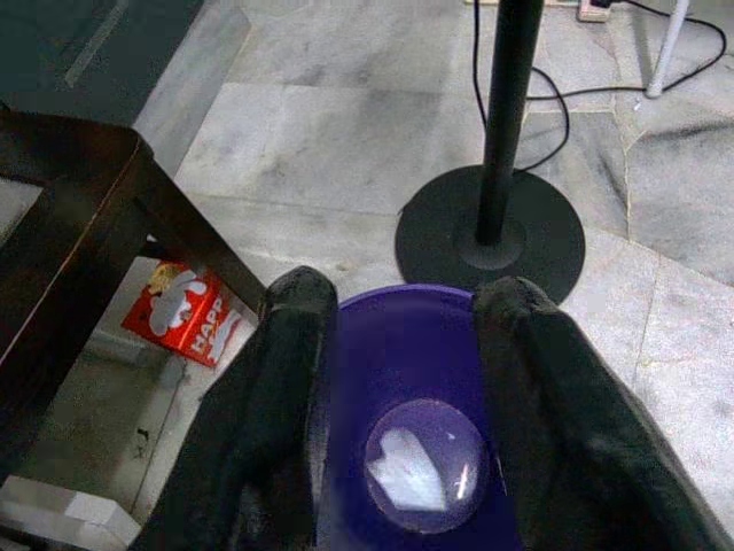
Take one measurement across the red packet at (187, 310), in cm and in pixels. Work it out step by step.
Physical span ≈ 14.4 cm
Opposite edges: (144, 289), (231, 333)
Apparent span = √((231 − 144)² + (333 − 289)²) = 97 px
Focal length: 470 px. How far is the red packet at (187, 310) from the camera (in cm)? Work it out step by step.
Distance = focal length × physical span ÷ apparent span = 470 × 14.4 ÷ 97 = 69.8 cm
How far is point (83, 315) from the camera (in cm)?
35.6
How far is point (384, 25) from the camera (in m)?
1.007
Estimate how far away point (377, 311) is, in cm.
44.4
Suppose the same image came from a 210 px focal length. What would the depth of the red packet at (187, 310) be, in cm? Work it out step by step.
Distance = focal length × physical span ÷ apparent span = 210 × 14.4 ÷ 97 = 31.2 cm
